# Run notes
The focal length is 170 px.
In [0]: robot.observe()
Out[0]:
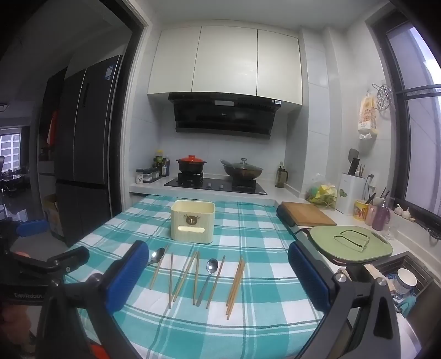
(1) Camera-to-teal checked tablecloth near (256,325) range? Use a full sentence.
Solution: Measured from the camera, the teal checked tablecloth near (256,325) is 10.6 inches away.
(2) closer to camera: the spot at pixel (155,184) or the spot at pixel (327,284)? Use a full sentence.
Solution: Measured from the camera, the closer of the spot at pixel (155,184) and the spot at pixel (327,284) is the spot at pixel (327,284).
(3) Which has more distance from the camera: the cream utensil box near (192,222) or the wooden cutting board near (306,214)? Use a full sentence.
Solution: Of the pair the wooden cutting board near (306,214) and the cream utensil box near (192,222), the one farther out is the wooden cutting board.
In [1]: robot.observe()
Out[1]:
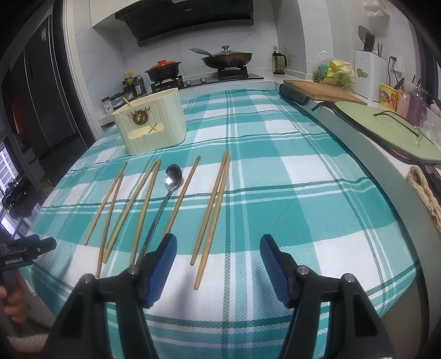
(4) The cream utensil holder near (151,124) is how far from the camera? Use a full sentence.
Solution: From the viewpoint of this photo, the cream utensil holder near (151,124) is 13.4 inches away.
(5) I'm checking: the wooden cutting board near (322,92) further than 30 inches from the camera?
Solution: No
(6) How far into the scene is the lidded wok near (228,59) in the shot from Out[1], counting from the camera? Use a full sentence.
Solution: Measured from the camera, the lidded wok near (228,59) in the shot from Out[1] is 29.1 inches away.
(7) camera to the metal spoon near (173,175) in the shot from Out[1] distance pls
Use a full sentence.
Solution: The metal spoon near (173,175) in the shot from Out[1] is at a depth of 10.5 inches.
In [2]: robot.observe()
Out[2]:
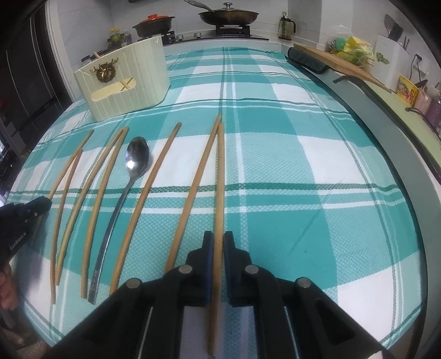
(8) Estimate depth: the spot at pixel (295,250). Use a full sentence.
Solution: The camera is separated from the spot at pixel (295,250) by 4.5 inches.
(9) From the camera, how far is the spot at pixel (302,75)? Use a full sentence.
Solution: In this image, the depth of the spot at pixel (302,75) is roughly 13.6 inches.
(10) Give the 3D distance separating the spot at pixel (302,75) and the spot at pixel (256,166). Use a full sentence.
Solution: The 3D distance between the spot at pixel (302,75) and the spot at pixel (256,166) comes to 15.7 inches.
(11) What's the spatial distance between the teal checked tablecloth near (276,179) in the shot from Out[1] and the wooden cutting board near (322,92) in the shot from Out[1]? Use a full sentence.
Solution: The 3D distance between the teal checked tablecloth near (276,179) in the shot from Out[1] and the wooden cutting board near (322,92) in the shot from Out[1] comes to 14.7 inches.
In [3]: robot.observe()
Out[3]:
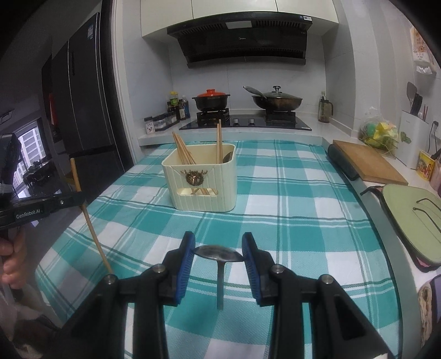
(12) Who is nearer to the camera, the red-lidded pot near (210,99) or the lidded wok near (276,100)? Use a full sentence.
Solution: Between the lidded wok near (276,100) and the red-lidded pot near (210,99), the nearer to the camera turns out to be the lidded wok.
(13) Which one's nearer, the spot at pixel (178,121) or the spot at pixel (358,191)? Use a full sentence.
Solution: In the comparison between the spot at pixel (178,121) and the spot at pixel (358,191), the closer to the camera is the spot at pixel (358,191).
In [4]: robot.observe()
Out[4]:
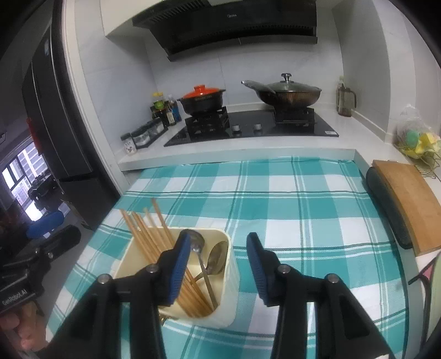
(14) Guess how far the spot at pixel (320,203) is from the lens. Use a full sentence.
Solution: Measured from the camera, the spot at pixel (320,203) is 14.5 inches away.
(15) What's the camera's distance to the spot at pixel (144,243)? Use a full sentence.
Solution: The range from the camera to the spot at pixel (144,243) is 9.6 inches.
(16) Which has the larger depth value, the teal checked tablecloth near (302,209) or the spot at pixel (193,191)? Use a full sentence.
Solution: Between the teal checked tablecloth near (302,209) and the spot at pixel (193,191), the more distant from the lens is the spot at pixel (193,191).
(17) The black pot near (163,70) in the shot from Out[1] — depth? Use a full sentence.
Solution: From the lens, the black pot near (163,70) in the shot from Out[1] is about 32.2 inches away.
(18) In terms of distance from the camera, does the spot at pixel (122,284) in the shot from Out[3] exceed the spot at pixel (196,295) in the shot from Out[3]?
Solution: No
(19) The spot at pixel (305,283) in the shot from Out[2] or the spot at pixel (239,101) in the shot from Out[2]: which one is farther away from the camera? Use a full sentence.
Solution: Of the spot at pixel (305,283) in the shot from Out[2] and the spot at pixel (239,101) in the shot from Out[2], the more remote from the camera is the spot at pixel (239,101) in the shot from Out[2].
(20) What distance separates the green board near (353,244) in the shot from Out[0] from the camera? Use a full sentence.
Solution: The z-distance from the camera to the green board near (353,244) in the shot from Out[0] is 17.6 inches.
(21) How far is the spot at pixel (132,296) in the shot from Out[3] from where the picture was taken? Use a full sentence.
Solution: The spot at pixel (132,296) in the shot from Out[3] lies at roughly 2.4 inches from the camera.
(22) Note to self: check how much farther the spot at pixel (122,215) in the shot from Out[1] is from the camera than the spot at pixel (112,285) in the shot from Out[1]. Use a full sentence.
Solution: The additional distance from the camera to the spot at pixel (122,215) in the shot from Out[1], beyond the spot at pixel (112,285) in the shot from Out[1], is 6.7 inches.
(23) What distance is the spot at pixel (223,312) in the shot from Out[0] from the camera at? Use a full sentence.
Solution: The estimated depth of the spot at pixel (223,312) in the shot from Out[0] from the camera is 12.1 inches.
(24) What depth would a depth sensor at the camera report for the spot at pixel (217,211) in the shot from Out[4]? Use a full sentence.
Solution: The depth of the spot at pixel (217,211) in the shot from Out[4] is 16.9 inches.
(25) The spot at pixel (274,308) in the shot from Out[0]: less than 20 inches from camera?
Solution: Yes
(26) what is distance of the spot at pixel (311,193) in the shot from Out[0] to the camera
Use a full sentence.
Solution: The z-distance from the camera to the spot at pixel (311,193) in the shot from Out[0] is 40.3 inches.
